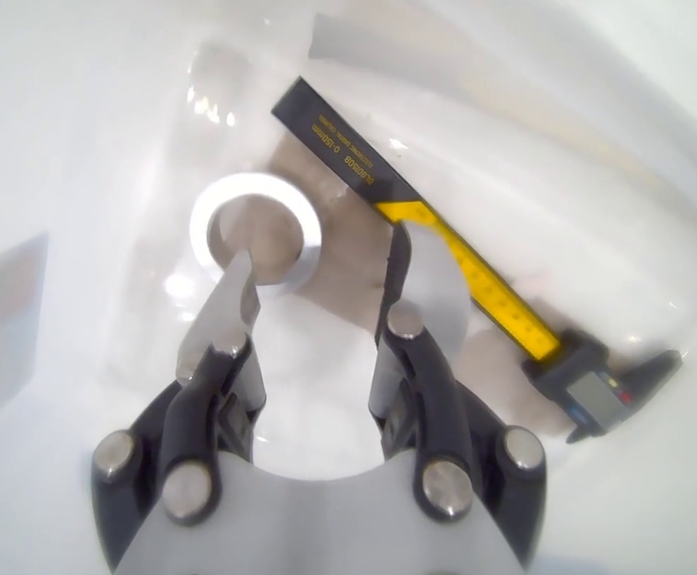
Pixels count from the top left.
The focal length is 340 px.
Query: What is the direct line distance between pixel (x=523, y=491) and the white bin at (x=91, y=106) in meters?
Result: ~0.17 meters
Query: In terms of distance from the camera, does the white bin at (x=91, y=106) exceed pixel (x=39, y=233)? (yes/no)
Result: No
Query: Give an estimate of the distance between pixel (x=290, y=163) and pixel (x=192, y=180). In meters, please.
Result: ~0.04 meters
Query: From where the camera stands, is pixel (x=523, y=491) or pixel (x=290, y=163) closer?
Result: Pixel (x=523, y=491)
Query: Work out how far pixel (x=39, y=233) is from pixel (x=459, y=8). In meters, please.
Result: ~0.19 meters
